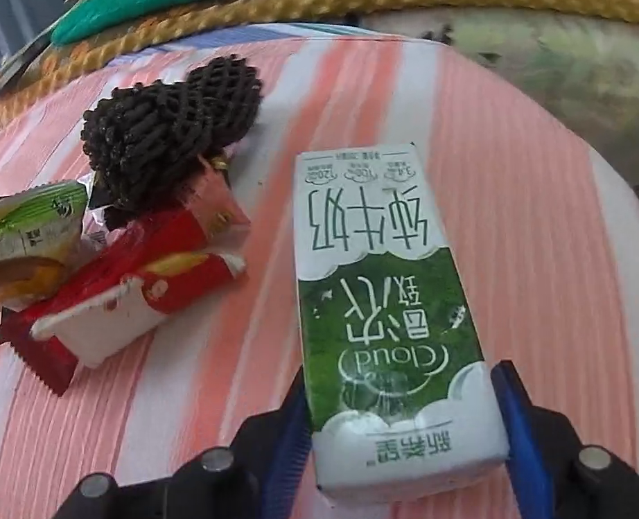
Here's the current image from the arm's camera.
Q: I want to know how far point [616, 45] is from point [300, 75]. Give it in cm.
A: 32.4
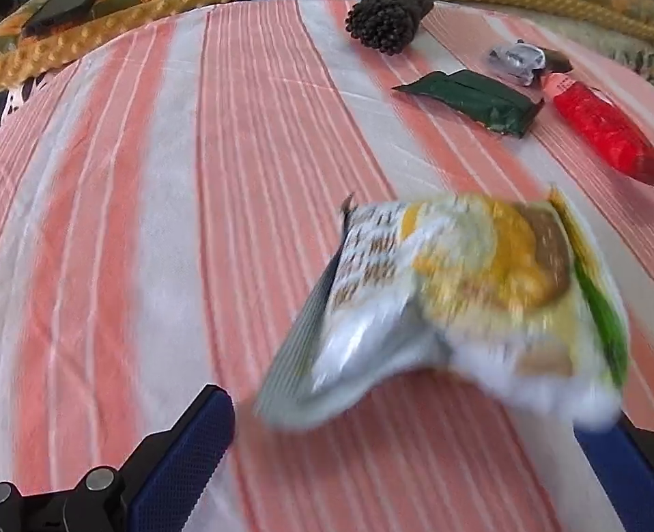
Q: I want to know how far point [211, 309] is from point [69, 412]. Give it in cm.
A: 6.3
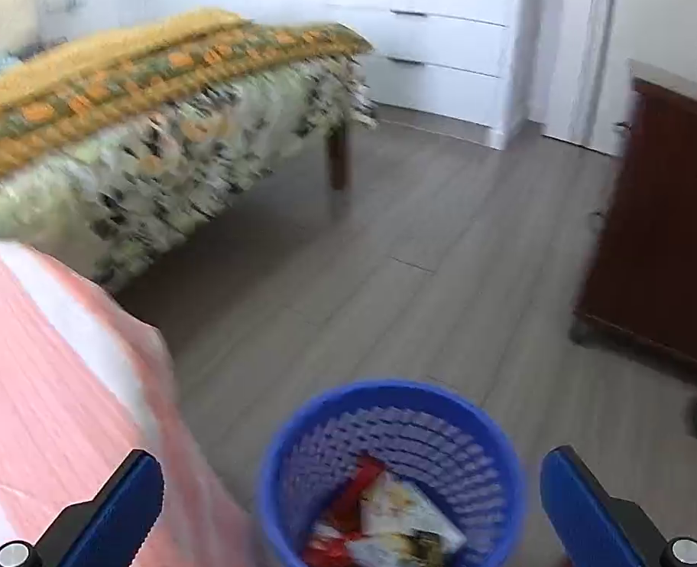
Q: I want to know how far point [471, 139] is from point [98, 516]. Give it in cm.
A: 194.8
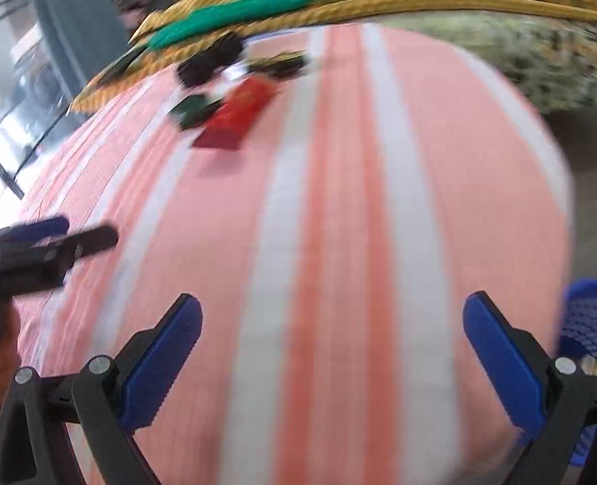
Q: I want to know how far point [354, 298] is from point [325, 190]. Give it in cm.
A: 8.0
